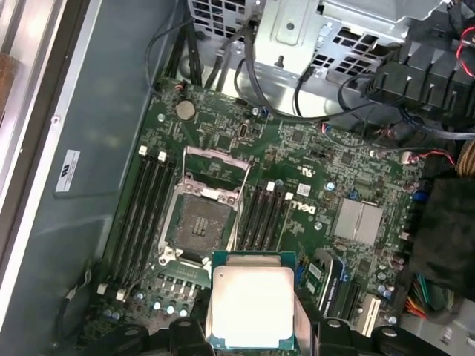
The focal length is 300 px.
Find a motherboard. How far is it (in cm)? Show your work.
Location: (228, 177)
Endpoints: (118, 209), (394, 287)
Apparent size = sqrt((394 - 118)^2 + (287 - 209)^2) = 287 px
Real size ≈ 30.5 cm
Depth = focal length * real size / apparent size = 300 * 30.5 / 287 = 31.9 cm
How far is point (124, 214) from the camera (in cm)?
30.9
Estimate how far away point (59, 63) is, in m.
0.163
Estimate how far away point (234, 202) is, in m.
0.307
